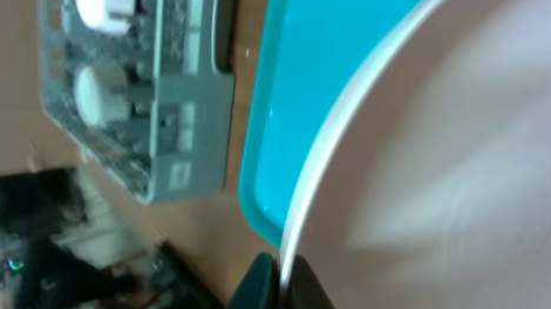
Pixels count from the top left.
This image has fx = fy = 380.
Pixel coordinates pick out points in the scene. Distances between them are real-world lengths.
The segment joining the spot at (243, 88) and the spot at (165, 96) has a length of 97 mm.
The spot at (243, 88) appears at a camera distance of 477 mm.
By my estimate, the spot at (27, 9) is 778 mm from the camera.
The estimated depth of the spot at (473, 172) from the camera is 129 mm.
